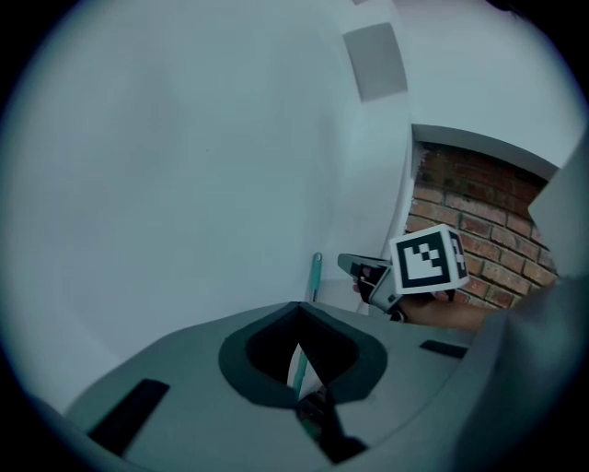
Q1. please estimate depth for the handle at column 316, row 275
Measure in cm. Number only.
A1. 35.9

Q2. So how far away from us is pixel column 291, row 198 in this picture, in cm? Number only.
A2. 25.6

Q3. Find the depth of pixel column 421, row 205. Measure in cm. Number only.
A3. 35.7

Q4. Between pixel column 397, row 197 and pixel column 252, row 163, which is further from where the shot was taken?
A4. pixel column 397, row 197

